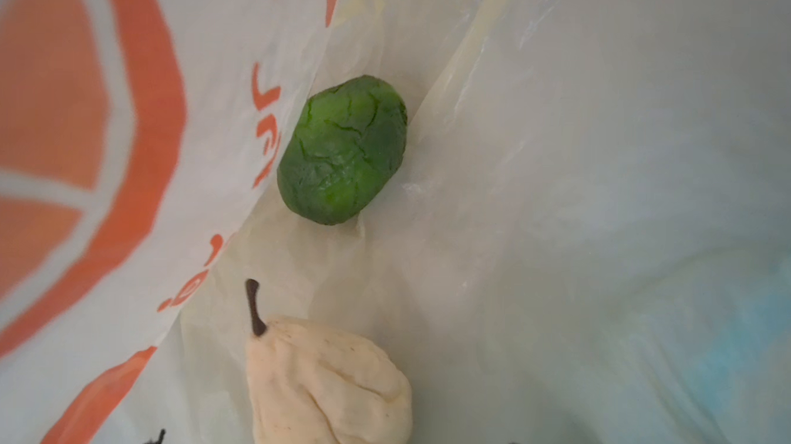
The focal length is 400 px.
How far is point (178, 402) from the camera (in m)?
0.255
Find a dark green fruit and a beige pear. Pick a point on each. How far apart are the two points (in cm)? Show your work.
Dark green fruit: pixel (344, 150), depth ≈ 20.2 cm
Beige pear: pixel (327, 412), depth ≈ 18.0 cm
Gap in the image plane ≈ 11.6 cm
Depth gap = 20.2 − 18.0 = 2.2 cm
Total distance = √(gap in the image plane² + depth gap²) = √(11.6² + 2.2²) = 11.8 cm
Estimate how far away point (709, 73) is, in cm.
18.0
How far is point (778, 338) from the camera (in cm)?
15.6
